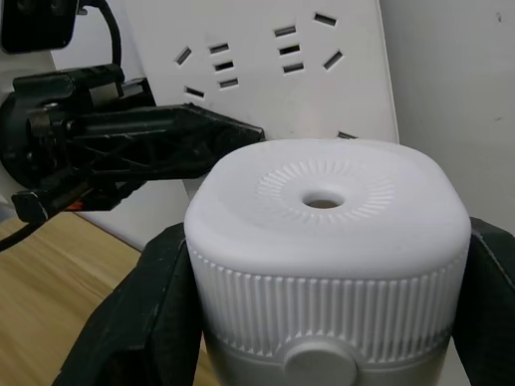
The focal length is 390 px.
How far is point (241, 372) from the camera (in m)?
0.074
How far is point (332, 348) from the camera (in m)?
0.066
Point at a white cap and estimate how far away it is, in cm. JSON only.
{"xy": [329, 245], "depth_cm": 6.6}
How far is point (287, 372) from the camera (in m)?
0.069
